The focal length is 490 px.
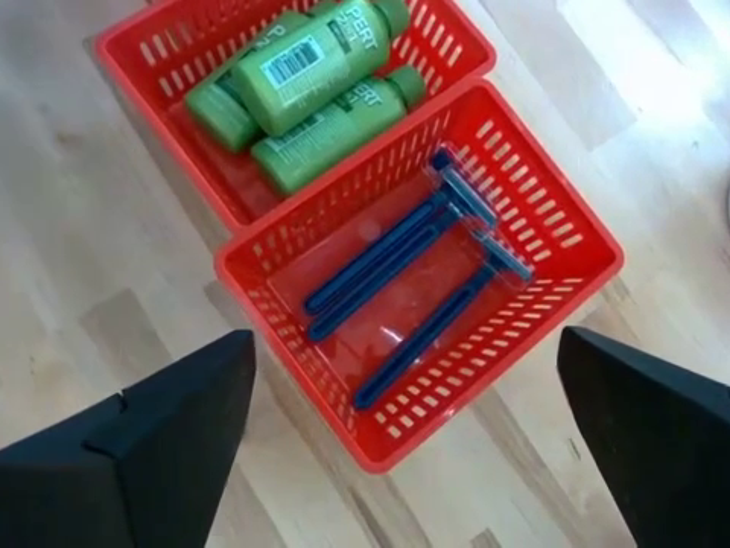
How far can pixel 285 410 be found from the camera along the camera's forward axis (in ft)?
0.833

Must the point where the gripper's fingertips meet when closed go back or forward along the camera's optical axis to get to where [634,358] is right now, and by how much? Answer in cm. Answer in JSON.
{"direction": "back", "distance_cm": 2.3}

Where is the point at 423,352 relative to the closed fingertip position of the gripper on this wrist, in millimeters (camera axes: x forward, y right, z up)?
(151, 19, -22)

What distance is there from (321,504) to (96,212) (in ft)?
0.626

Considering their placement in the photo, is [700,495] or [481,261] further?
[481,261]

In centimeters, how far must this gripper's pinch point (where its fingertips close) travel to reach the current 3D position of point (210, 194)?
13.5

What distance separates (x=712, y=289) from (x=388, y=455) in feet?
0.755

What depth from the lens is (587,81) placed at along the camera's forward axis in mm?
310

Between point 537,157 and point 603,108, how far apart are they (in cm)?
11.4

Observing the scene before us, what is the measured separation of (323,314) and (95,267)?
0.120 m

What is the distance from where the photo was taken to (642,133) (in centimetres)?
30.7

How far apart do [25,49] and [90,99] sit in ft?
0.150

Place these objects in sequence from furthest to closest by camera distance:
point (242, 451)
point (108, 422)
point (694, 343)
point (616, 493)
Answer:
point (694, 343)
point (242, 451)
point (616, 493)
point (108, 422)

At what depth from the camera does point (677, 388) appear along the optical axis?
74mm

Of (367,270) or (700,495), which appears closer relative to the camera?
(700,495)

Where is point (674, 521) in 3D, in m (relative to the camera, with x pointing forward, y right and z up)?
(0.074, 0.047, -0.038)

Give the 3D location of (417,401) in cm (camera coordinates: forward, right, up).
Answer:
(23.3, 2.5, -6.0)

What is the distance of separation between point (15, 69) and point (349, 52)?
0.607 ft

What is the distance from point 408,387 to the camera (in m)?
0.256

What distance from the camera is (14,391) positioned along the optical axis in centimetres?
24.1

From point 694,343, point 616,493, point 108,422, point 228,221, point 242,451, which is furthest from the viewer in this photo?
point 694,343

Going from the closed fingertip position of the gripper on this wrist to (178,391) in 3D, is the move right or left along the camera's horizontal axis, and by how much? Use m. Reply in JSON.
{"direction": "left", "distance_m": 0.040}

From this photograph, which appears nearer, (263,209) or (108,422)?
(108,422)

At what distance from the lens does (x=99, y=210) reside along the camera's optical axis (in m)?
0.262

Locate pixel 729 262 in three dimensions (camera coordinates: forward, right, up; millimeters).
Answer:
(297, 223, 7)

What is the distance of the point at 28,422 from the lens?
0.239m

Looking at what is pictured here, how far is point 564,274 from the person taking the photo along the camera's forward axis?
0.251 metres
